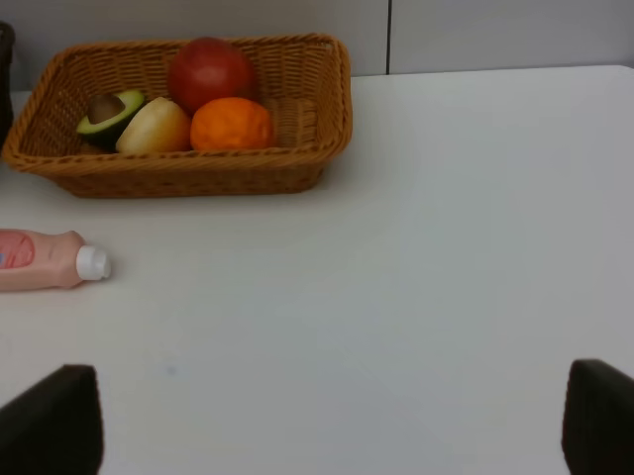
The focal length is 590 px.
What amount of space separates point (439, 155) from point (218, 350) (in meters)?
0.279

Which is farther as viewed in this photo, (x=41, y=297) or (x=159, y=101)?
(x=159, y=101)

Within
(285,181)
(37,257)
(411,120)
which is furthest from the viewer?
(411,120)

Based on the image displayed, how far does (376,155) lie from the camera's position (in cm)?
56.6

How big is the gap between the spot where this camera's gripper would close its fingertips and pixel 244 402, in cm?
29.0

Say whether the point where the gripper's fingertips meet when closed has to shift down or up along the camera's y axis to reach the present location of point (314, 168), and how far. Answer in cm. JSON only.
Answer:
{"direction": "up", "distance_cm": 9.2}

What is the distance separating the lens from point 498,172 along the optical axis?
538 mm

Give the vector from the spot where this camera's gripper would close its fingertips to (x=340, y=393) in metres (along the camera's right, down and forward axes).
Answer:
(0.012, 0.069, 0.275)

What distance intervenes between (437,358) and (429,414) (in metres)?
0.042

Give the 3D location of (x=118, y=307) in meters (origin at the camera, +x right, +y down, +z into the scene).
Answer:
(-0.150, 0.049, 0.457)

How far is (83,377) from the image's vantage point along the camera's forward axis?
0.363 feet

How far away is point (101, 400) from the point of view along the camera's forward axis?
1.320ft

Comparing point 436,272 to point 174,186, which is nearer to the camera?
point 436,272

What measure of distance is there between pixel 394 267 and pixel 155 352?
0.190 metres

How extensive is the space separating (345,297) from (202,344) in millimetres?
110

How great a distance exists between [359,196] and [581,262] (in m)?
0.186

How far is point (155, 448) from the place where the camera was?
37.7 centimetres

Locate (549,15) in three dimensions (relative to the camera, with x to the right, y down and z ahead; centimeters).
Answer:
(23.9, -23.2, 61.5)

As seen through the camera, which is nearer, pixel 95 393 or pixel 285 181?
pixel 95 393

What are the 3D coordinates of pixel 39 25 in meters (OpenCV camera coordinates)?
(-0.284, -0.223, 0.620)

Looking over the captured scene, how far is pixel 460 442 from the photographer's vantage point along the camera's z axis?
0.367 m

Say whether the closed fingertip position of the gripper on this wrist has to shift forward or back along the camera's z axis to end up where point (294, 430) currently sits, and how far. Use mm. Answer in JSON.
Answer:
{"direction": "forward", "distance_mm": 259}

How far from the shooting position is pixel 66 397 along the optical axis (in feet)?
0.339

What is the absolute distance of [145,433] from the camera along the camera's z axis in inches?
15.12

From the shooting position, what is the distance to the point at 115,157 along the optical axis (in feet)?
1.555

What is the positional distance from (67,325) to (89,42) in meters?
0.333

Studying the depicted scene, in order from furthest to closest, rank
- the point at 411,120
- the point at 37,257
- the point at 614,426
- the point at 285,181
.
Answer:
the point at 411,120 → the point at 285,181 → the point at 37,257 → the point at 614,426
